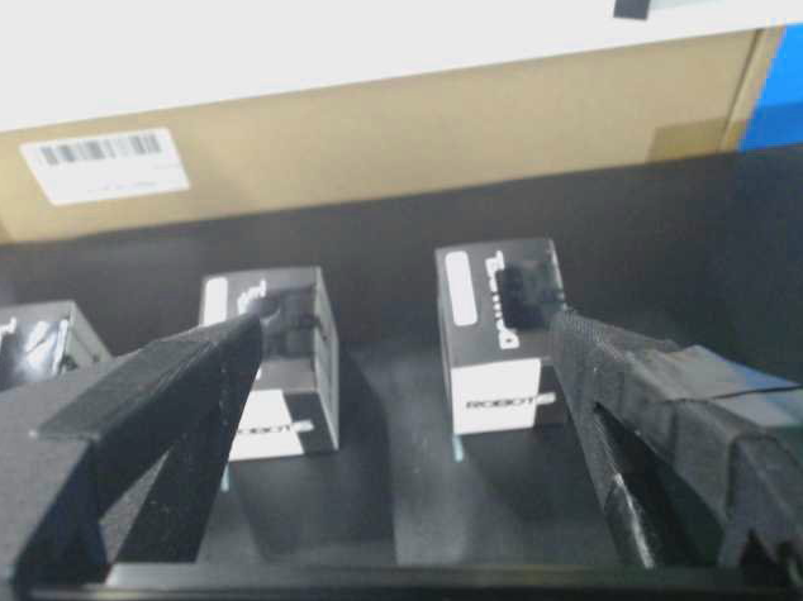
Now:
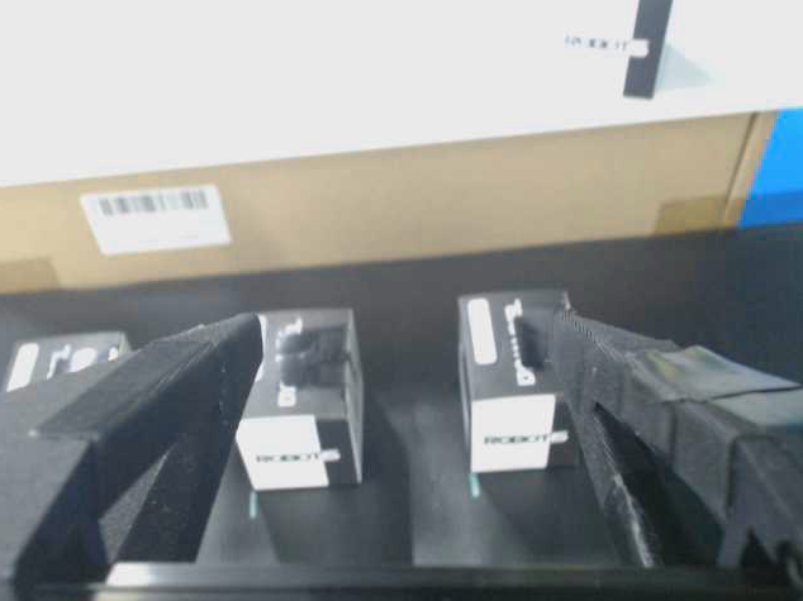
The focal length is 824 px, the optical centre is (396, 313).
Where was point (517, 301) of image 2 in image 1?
[499, 253]
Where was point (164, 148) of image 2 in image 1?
[103, 92]
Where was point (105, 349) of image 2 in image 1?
[56, 321]
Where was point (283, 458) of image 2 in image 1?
[252, 431]
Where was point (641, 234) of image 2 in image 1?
[635, 162]
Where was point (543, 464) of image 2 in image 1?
[530, 424]
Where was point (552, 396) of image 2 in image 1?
[537, 360]
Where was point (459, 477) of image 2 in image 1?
[441, 439]
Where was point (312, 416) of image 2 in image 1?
[280, 390]
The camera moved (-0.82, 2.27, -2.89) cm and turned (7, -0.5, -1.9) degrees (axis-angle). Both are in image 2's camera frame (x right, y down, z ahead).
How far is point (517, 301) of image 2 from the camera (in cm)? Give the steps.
Same point in image 1: (499, 253)
Lens distortion: small
Corrected for the turn = (499, 253) rotated by (-7, 0.5, 1.9) degrees = (506, 357)
Parallax in y = 357 - 301 = 56 px
Pixels from centre = 357 - 313 = 44 px
Depth = (focal length · move down - pixels from centre · move ahead) / parallax = (824 · 2.27 - 44 · (-2.89)) / 56 = (1870.48 - (-127.16)) / 56 = 1997.64 / 56 = 35.7 cm
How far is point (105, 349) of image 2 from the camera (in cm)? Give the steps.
Same point in image 1: (56, 321)
Lens distortion: small
Corrected for the turn = (56, 321) rotated by (-7, 0.5, 1.9) degrees = (60, 411)
Parallax in y = 411 - 349 = 62 px
Pixels from centre = 411 - 313 = 98 px
Depth = (focal length · move down - pixels from centre · move ahead) / parallax = (824 · 2.27 - 98 · (-2.89)) / 62 = (1870.48 - (-283.22)) / 62 = 2153.7 / 62 = 34.7 cm
